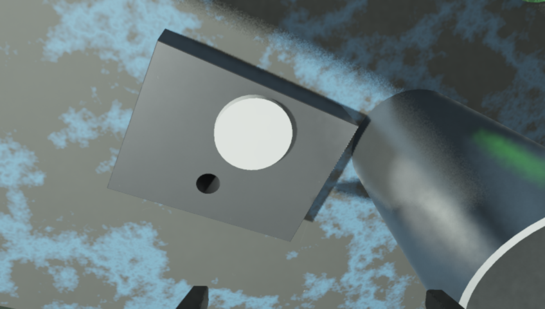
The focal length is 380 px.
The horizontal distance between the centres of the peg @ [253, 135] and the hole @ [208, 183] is 4.4cm.
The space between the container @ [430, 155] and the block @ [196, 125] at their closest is 1.9cm.
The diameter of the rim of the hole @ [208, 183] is 1.5cm.
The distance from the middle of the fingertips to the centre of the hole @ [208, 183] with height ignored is 4.4cm.
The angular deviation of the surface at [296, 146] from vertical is 90°.
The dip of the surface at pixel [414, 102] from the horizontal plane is 88°.
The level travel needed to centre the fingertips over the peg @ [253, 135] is 2.5cm.
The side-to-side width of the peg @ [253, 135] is 4.5cm.
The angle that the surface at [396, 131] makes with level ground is 88°.
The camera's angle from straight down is 28°.
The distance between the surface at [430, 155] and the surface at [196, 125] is 12.9cm.
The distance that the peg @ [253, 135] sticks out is 0.6cm.
